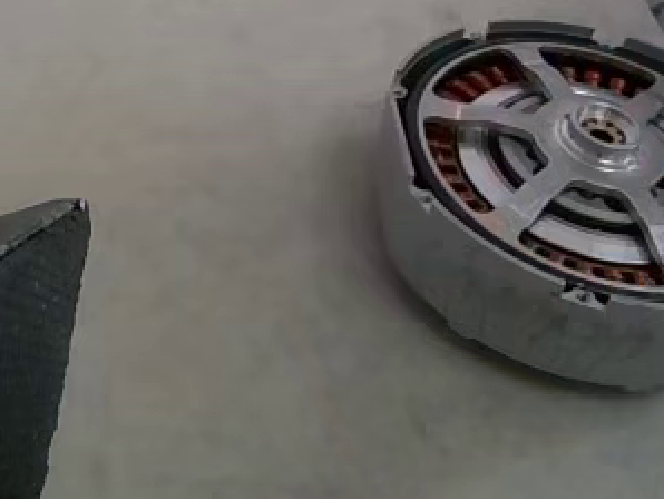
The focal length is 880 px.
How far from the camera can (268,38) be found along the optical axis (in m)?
0.246

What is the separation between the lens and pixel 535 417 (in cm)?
17.5

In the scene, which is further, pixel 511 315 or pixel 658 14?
pixel 658 14

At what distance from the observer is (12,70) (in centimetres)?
22.0

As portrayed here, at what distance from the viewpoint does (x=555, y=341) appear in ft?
0.561

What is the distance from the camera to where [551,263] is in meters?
0.166

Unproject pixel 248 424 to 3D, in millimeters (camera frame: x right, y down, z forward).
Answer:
(-15, 32, 164)

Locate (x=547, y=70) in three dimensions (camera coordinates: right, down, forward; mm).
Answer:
(51, -43, 207)

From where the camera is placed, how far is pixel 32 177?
19.6 centimetres

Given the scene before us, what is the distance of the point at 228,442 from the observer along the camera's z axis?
16.1 centimetres

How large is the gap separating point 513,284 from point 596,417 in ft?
0.108

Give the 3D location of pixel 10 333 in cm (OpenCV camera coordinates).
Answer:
(-2.9, 0.7, 7.7)

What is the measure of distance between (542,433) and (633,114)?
77mm

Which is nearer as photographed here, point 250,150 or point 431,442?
point 431,442

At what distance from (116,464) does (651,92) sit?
14.6cm

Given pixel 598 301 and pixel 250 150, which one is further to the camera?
pixel 250 150

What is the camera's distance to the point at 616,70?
0.707 feet

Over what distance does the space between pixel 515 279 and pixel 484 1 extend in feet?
0.471

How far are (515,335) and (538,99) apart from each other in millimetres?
60

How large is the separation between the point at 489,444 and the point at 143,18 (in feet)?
0.494

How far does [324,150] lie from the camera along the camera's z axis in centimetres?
21.8
